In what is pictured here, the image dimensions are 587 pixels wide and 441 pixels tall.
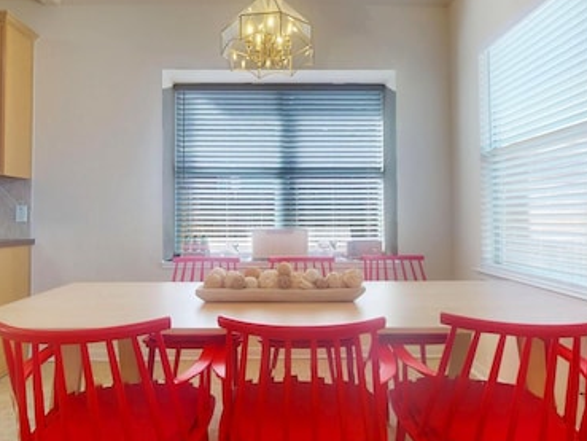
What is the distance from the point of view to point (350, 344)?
1400 mm

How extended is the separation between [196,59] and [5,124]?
1336mm

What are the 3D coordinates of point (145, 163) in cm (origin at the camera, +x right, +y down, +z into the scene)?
(-108, -42, 316)

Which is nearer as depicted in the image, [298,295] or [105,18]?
[298,295]

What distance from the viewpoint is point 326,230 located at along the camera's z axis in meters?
3.56

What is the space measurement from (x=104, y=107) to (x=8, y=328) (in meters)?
2.47

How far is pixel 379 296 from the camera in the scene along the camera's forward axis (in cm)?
175

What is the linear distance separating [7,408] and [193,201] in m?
1.78

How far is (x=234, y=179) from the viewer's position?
139 inches

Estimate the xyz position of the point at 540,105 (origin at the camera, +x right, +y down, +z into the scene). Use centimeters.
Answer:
(123, -57, 224)

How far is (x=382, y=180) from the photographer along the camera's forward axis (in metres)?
3.57

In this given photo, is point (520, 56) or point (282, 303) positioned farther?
point (520, 56)

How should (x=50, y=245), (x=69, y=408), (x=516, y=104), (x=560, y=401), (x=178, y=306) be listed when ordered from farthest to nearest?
(x=50, y=245) → (x=516, y=104) → (x=560, y=401) → (x=178, y=306) → (x=69, y=408)

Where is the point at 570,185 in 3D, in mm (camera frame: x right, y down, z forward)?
(1227, -158, 2013)

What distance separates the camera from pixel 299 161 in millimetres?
3549

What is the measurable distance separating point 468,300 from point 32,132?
302cm

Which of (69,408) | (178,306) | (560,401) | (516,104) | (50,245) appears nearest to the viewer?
(69,408)

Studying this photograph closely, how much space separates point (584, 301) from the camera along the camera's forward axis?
1762mm

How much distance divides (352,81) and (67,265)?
2.55m

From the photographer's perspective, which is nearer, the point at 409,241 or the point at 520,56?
the point at 520,56

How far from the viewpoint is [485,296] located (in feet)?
5.73

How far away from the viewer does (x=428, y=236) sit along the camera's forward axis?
3307 mm

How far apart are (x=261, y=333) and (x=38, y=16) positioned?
3.20 meters
